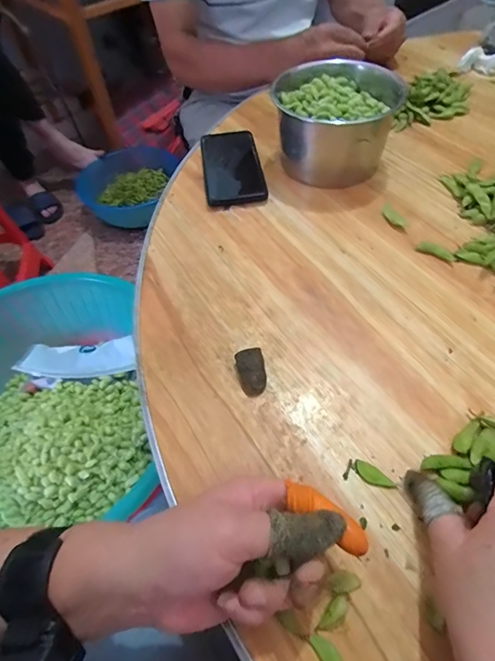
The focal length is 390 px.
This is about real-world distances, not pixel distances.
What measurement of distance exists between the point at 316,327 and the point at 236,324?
0.253ft

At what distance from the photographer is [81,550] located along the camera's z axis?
224 mm

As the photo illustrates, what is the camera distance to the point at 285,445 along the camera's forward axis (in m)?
0.31

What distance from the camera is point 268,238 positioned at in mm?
448

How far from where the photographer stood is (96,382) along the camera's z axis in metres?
0.61

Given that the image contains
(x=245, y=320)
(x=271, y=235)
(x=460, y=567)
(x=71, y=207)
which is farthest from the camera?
(x=71, y=207)

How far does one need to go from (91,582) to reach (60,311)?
0.53 m

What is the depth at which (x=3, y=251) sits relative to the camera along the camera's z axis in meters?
1.56

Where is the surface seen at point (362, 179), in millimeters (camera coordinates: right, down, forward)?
(148, -195, 502)

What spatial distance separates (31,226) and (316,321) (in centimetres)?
162.4

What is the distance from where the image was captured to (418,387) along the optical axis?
1.094ft

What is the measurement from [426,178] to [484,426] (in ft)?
1.10

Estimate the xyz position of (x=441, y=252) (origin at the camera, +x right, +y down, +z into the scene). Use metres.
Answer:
(0.207, -0.083, 0.415)

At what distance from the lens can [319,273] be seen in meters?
0.41

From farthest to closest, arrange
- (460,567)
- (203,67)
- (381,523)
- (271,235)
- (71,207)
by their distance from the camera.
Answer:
(71,207), (203,67), (271,235), (381,523), (460,567)

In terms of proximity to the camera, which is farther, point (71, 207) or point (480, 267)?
point (71, 207)

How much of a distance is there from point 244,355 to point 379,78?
15.11 inches

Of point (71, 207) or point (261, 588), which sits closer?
point (261, 588)

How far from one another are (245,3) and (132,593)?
3.121 ft

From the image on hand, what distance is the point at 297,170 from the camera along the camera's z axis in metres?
0.52

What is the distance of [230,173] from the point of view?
1.06m

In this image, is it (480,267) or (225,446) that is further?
(480,267)

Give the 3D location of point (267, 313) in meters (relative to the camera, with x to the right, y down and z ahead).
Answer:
(0.020, -0.017, 0.386)
